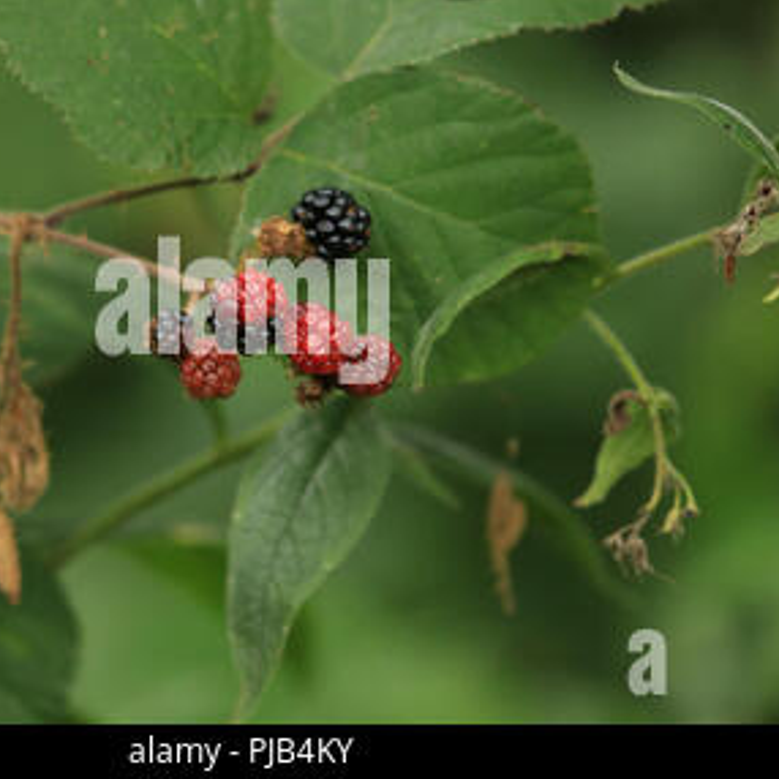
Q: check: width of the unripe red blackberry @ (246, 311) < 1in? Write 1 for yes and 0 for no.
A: 1
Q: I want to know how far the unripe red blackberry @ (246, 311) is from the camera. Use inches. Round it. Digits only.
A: 16
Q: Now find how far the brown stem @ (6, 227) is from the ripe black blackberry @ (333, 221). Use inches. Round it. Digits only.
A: 3
